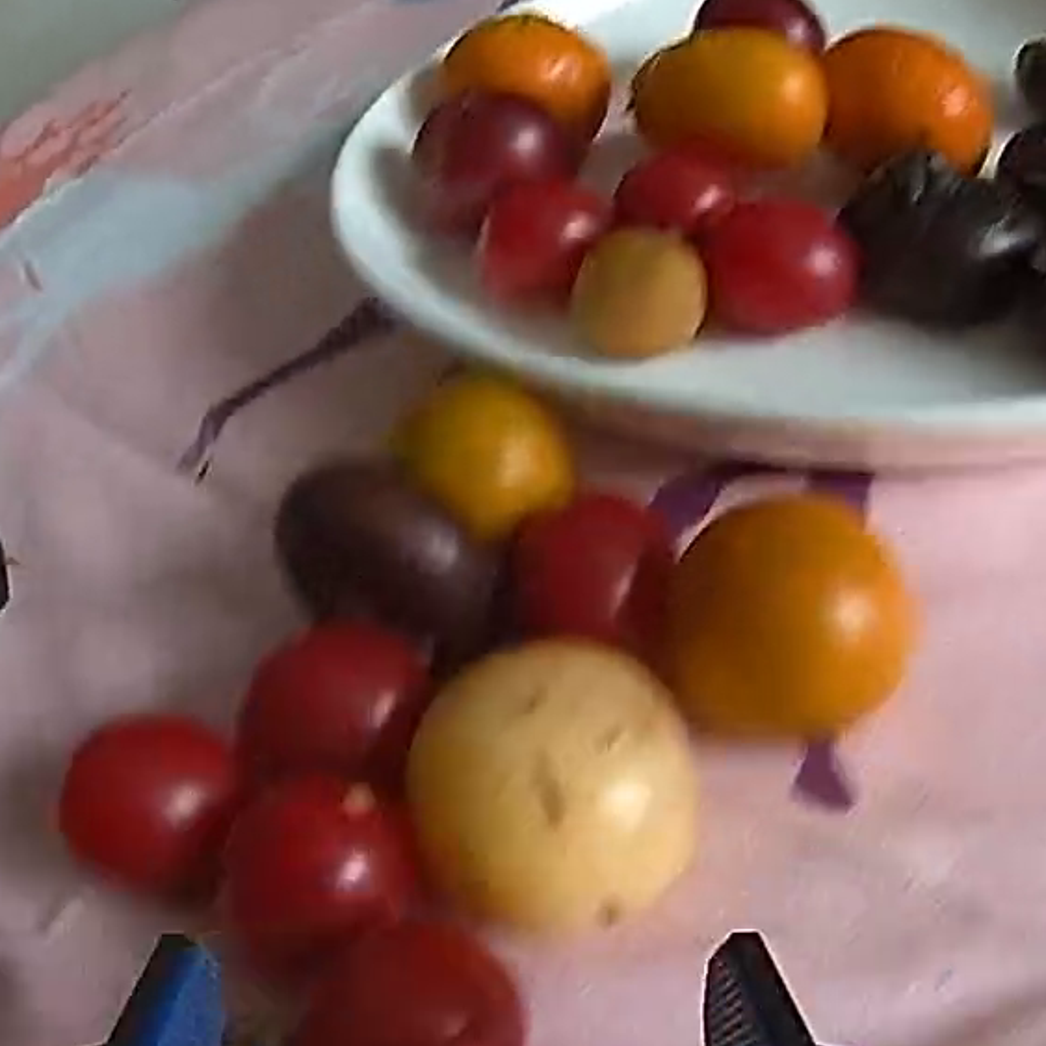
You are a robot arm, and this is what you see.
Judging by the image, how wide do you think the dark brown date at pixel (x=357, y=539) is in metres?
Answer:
0.023 m.
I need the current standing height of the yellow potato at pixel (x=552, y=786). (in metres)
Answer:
0.029 m.
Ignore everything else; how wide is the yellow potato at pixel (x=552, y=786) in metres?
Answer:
0.039 m.
